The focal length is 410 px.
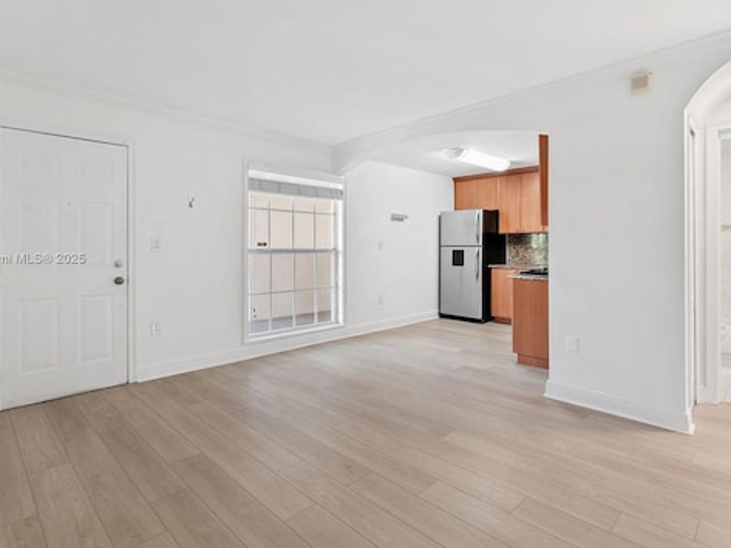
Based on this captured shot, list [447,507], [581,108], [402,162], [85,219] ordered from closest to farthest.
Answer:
[447,507] < [581,108] < [85,219] < [402,162]

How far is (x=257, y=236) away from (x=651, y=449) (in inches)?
164

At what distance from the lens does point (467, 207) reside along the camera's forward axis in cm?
714

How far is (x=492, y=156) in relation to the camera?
5542 mm

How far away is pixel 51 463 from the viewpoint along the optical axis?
2414mm

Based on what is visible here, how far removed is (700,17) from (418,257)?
188 inches

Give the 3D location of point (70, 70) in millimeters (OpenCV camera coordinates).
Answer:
(-2141, -1492, 3026)

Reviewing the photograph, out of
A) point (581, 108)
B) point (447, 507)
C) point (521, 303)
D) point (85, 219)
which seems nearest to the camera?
point (447, 507)

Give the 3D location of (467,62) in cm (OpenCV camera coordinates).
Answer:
(72, -150, 281)

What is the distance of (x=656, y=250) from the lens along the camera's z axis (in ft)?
8.90

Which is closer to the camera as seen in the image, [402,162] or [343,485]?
[343,485]

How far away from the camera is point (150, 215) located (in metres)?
3.87

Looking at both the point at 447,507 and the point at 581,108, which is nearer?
the point at 447,507

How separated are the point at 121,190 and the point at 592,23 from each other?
3.81m

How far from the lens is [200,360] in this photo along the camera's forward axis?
421cm

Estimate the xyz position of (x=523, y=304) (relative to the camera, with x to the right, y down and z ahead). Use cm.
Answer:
(165, 31, 423)

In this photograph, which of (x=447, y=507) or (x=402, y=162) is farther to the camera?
(x=402, y=162)

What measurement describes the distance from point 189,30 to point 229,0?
450 mm

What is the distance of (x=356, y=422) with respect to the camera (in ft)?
9.53

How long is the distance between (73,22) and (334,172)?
10.5 feet

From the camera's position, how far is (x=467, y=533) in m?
1.76

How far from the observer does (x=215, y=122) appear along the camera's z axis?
414cm

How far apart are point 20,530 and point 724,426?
3973mm
